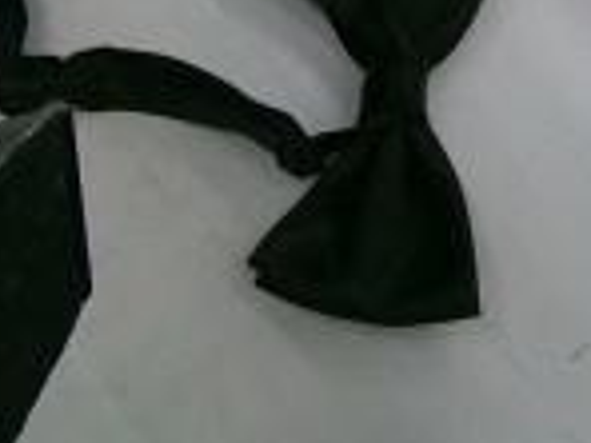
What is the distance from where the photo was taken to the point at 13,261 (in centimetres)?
8.6

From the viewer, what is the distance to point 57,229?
9.6cm

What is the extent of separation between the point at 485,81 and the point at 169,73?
0.076 meters

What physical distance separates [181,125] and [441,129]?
0.061 metres

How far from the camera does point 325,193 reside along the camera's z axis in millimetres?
188

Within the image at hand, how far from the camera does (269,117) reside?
0.188 metres

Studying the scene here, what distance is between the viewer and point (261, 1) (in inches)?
8.62

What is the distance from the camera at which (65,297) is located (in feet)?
0.324

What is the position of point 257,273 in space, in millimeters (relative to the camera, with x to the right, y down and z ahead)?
(-8, 11, 192)

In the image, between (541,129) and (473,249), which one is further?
(541,129)

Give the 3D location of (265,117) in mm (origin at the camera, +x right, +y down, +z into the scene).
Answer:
(-6, -23, 189)

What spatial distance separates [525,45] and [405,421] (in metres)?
0.096

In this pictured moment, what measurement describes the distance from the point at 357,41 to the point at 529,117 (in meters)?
0.045

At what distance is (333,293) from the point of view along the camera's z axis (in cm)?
17.8

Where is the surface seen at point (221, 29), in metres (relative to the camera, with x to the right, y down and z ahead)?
(-0.018, -0.048, 0.216)

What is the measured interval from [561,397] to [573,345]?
11 mm

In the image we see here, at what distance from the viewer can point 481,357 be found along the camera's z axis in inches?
7.23

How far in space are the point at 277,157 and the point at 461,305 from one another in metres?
0.053

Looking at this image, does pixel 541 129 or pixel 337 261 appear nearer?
pixel 337 261

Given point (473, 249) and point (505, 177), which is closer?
point (473, 249)

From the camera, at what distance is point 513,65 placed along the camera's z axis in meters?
0.209
